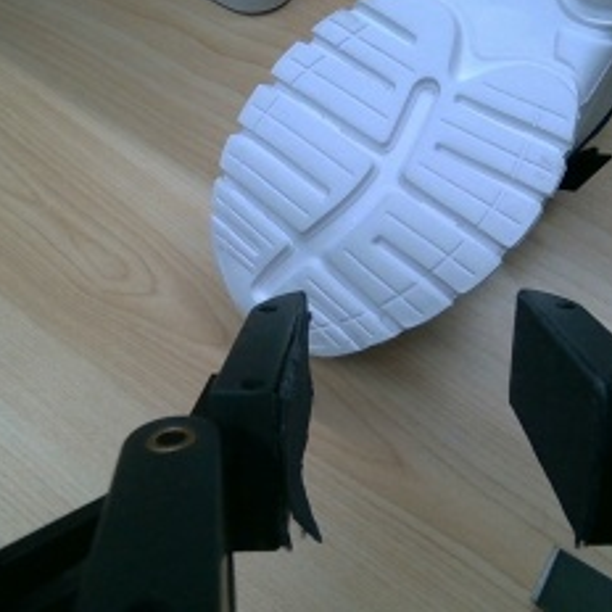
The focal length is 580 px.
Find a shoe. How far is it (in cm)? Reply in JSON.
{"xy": [423, 114], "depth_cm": 17.6}
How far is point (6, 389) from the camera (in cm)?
21.1
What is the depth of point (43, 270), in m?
0.23
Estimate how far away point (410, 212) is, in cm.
17.2
